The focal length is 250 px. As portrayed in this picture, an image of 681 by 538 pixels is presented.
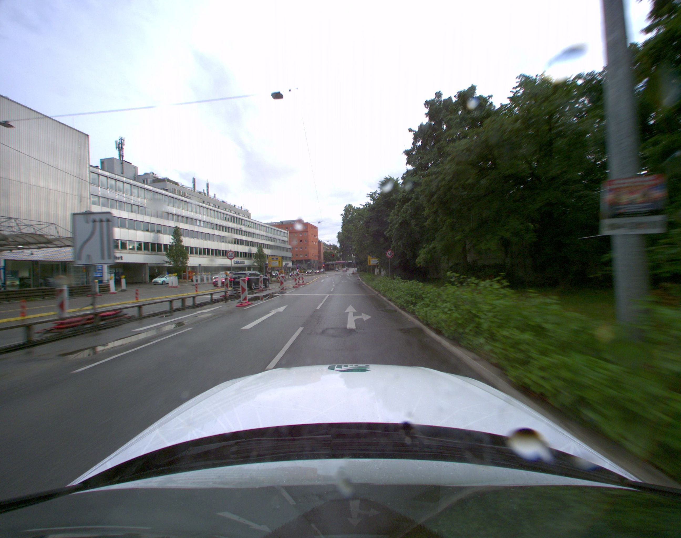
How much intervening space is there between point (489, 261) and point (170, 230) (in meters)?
57.5

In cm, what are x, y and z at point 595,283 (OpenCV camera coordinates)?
(992, 62, 1009)

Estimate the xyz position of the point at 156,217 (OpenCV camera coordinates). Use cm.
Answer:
(-3767, -984, 5077)

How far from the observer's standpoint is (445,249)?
9552 mm

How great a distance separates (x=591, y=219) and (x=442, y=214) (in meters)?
6.58

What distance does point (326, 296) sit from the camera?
50.9 feet

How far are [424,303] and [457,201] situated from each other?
14.3ft

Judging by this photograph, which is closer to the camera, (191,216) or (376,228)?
(376,228)

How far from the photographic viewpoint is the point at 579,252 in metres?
12.4

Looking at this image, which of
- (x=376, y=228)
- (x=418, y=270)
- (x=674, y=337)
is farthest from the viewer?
(x=418, y=270)

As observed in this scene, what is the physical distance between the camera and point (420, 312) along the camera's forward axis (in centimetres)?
718

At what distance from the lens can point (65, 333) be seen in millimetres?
7139

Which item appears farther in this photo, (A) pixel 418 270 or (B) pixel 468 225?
(A) pixel 418 270

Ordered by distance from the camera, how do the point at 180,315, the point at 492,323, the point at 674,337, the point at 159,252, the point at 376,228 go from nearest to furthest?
the point at 674,337 → the point at 492,323 → the point at 180,315 → the point at 376,228 → the point at 159,252

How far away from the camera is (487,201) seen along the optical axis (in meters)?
9.07

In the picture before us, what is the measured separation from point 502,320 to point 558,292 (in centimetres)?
787

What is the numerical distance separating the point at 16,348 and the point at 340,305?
354 inches

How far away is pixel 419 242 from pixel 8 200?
38969 mm

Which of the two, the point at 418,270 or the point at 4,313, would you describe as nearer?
the point at 4,313

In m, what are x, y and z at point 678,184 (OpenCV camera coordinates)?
(6.86, -1.69, 5.24)

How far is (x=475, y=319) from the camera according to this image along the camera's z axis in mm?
4216

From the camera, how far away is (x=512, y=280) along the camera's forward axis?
1495 centimetres

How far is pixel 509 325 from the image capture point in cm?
400
